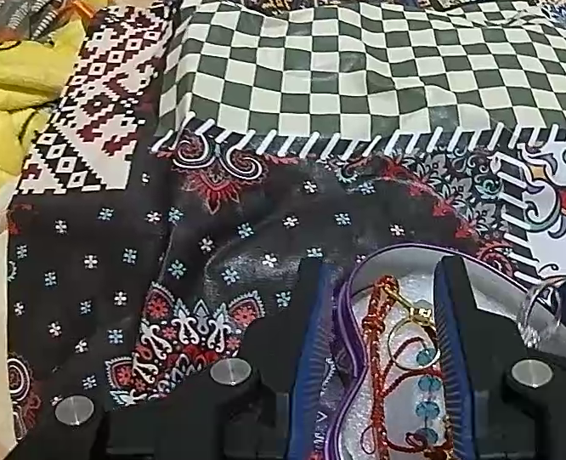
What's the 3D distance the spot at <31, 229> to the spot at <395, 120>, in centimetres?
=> Just about 18.4 centimeters.
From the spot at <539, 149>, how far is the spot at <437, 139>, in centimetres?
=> approx 5.0 centimeters
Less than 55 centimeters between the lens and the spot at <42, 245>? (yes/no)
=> yes
